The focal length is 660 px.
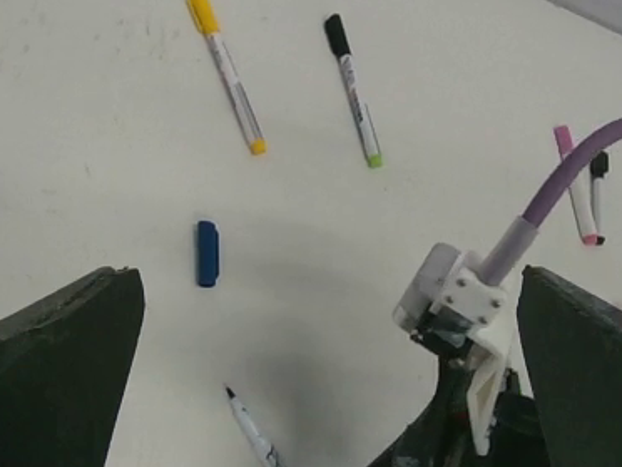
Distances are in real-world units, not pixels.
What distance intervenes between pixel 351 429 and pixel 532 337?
304mm

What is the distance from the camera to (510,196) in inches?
22.44

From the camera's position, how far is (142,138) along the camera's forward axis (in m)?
0.434

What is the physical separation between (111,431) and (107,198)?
29.3 cm

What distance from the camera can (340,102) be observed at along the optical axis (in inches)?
20.57

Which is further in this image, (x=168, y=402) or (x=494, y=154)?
(x=494, y=154)

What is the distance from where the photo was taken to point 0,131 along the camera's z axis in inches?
15.51

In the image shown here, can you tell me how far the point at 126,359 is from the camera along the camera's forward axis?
0.143m

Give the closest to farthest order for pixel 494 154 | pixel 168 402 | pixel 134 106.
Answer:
pixel 168 402 → pixel 134 106 → pixel 494 154

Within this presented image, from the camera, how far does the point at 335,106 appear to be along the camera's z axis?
51.9cm

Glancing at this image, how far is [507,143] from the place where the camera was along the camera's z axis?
1.950 ft

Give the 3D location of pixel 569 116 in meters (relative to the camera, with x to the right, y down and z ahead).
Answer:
(0.262, -0.119, 0.653)

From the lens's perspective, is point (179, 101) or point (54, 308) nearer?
point (54, 308)

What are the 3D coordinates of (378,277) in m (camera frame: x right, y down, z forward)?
(0.049, 0.031, 0.475)

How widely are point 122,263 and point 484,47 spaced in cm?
42.1

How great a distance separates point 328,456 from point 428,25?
1.317 ft

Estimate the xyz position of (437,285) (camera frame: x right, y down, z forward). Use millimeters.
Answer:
(50, 20, 260)

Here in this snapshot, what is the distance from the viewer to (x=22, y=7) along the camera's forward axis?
431mm

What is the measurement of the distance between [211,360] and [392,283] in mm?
148

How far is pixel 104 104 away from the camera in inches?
16.94

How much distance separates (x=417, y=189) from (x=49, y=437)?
0.442 metres

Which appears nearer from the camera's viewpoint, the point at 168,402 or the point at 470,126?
the point at 168,402

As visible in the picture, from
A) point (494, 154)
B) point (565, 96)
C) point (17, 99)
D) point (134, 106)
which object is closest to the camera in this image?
point (17, 99)
